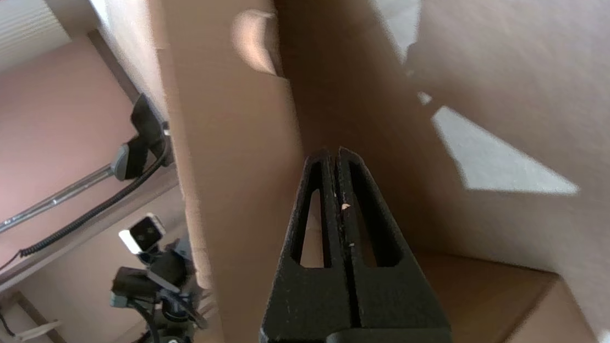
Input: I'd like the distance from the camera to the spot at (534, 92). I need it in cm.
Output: Looking through the camera, the spot at (534, 92) is about 12.5 cm away.
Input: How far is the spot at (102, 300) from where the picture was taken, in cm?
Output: The camera sees the spot at (102, 300) at a depth of 123.1 cm.
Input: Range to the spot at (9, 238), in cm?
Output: The distance from the camera to the spot at (9, 238) is 115.6 cm.
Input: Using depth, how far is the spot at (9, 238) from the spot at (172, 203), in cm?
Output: The real-world distance between the spot at (9, 238) and the spot at (172, 203) is approximately 52.7 cm.
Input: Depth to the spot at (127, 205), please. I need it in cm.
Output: The depth of the spot at (127, 205) is 124.9 cm.
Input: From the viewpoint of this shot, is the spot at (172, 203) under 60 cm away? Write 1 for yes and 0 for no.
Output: 0
